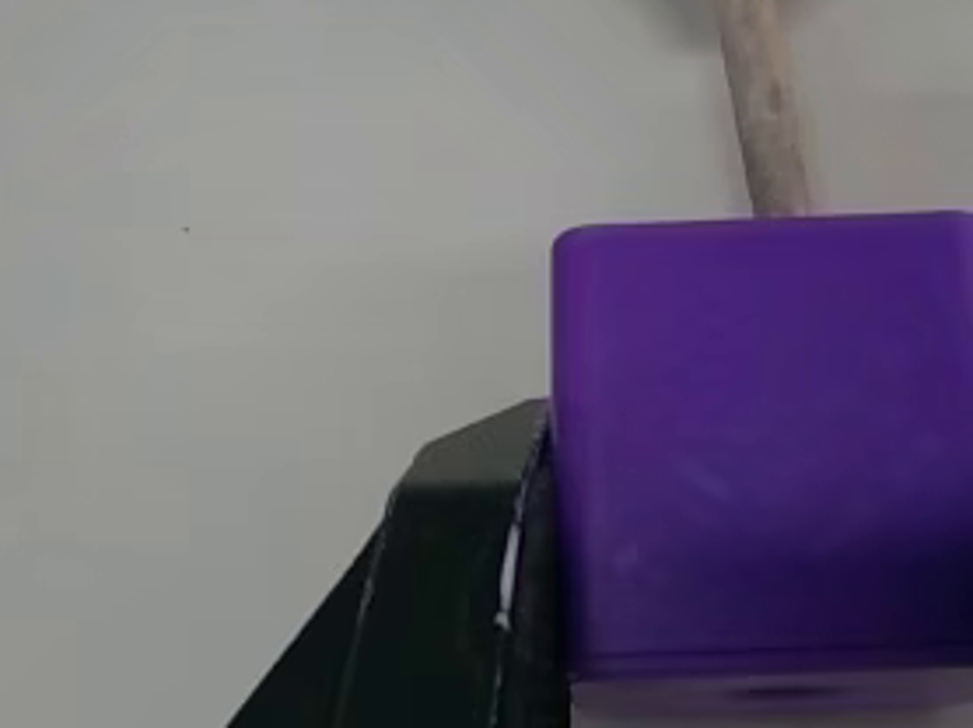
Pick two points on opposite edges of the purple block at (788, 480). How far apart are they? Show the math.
Real span ≈ 2.8 cm
Edges: (776, 221), (797, 672)
Apparent span = √((797 − 776)² + (672 − 221)²) = 451 px
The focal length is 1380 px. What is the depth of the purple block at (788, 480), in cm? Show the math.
Depth = focal length × real span / apparent span = 1380 × 2.8 / 451 = 8.6 cm
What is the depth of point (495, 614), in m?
0.067
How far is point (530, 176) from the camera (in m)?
0.114
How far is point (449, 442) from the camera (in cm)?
8.6
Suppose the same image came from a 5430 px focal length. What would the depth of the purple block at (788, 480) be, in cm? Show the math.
Depth = focal length × real span / apparent span = 5430 × 2.8 / 451 = 33.7 cm
